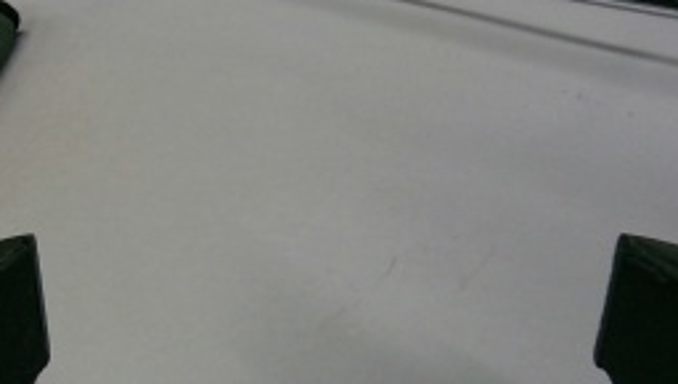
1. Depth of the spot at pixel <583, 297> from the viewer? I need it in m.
0.143 m
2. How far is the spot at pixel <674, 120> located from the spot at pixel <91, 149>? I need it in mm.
187 mm
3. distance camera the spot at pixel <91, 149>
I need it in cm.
20.4 cm
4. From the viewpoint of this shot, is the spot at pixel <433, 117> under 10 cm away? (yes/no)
no
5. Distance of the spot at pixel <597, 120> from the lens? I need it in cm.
17.8 cm
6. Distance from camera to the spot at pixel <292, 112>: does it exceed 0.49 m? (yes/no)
no
